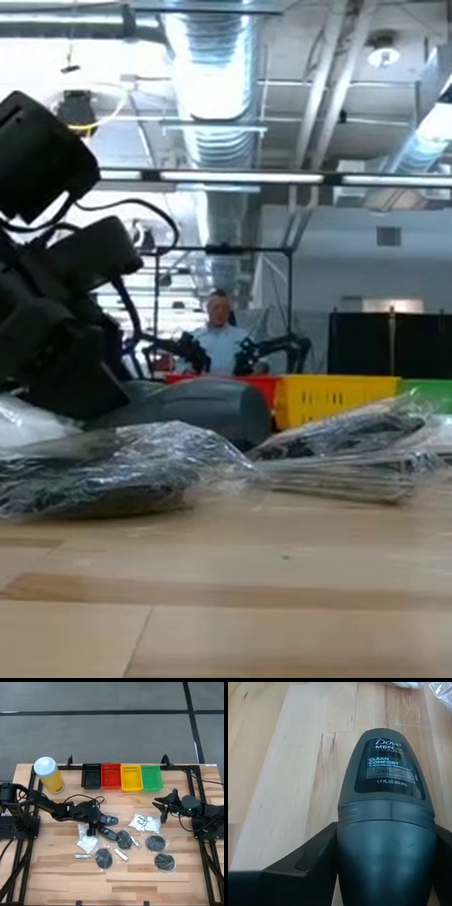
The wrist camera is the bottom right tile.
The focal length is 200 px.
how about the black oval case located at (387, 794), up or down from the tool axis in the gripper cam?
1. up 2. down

1. up

